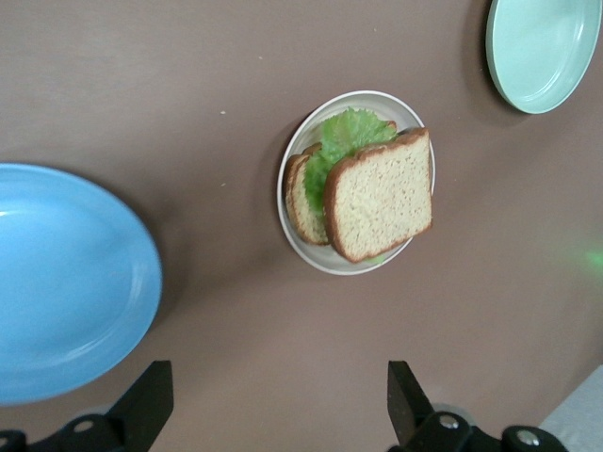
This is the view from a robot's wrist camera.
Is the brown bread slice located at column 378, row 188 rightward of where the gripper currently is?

Yes

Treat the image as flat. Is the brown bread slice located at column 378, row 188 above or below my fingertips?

Above

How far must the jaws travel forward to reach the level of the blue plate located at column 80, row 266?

Approx. 15.1 cm

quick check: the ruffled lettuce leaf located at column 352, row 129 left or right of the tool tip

Right

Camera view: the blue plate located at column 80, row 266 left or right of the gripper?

Left

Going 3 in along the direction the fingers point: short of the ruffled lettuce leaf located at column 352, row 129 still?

Yes

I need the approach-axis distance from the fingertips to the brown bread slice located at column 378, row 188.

Approx. 20.5 cm

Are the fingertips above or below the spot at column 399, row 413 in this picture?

Above

